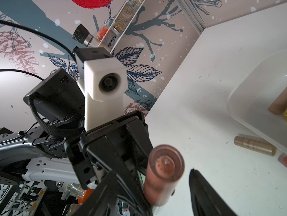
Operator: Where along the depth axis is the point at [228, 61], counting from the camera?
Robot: 392 mm
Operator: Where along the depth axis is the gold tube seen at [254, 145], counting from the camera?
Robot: 223 mm
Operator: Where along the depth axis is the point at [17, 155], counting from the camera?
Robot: 248 mm
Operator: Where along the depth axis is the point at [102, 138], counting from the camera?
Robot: 121 mm
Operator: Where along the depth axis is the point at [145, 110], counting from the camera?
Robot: 738 mm
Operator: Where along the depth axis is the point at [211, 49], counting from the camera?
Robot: 491 mm
